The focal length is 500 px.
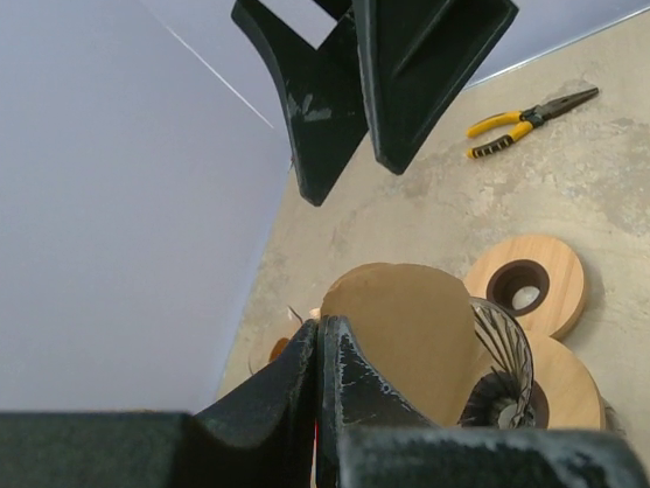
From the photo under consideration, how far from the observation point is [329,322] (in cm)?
13.7

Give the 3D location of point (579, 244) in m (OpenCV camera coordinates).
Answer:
(0.247, 0.001, 0.471)

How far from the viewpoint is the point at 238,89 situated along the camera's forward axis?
36.37 inches

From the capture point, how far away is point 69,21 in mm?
716

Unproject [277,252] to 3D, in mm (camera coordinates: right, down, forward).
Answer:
(-77, 15, 825)

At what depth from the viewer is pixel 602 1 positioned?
0.631 meters

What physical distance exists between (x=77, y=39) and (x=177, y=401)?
0.524 m

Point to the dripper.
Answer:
(501, 361)

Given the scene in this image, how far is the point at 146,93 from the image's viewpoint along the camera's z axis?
0.784m

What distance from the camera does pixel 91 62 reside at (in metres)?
0.727

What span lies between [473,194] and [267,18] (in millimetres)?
395

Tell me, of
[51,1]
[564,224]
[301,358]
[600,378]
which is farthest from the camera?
[51,1]

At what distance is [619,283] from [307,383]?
41.6cm

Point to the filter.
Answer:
(412, 335)

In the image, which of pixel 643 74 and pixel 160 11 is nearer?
pixel 643 74

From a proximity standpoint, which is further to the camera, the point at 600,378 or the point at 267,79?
the point at 267,79

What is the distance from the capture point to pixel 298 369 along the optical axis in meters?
0.103

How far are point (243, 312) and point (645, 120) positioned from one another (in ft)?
1.964

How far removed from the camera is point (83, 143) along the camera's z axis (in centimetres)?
69.0
